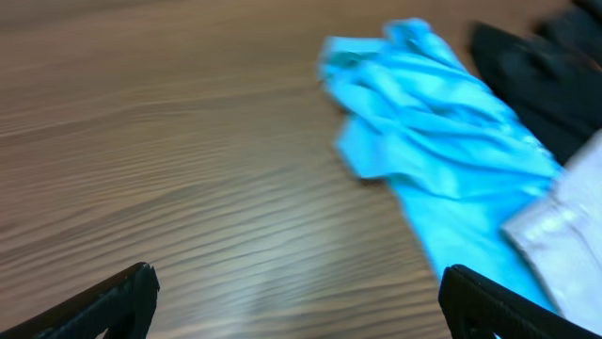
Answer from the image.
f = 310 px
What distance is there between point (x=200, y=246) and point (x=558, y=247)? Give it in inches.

11.7 inches

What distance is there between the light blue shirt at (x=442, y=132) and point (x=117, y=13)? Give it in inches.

15.6 inches

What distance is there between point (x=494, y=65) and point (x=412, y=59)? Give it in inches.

3.8 inches

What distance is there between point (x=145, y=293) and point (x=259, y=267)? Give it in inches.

7.1 inches

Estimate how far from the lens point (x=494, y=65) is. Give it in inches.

12.8 inches

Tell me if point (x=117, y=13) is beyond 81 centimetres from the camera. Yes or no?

No

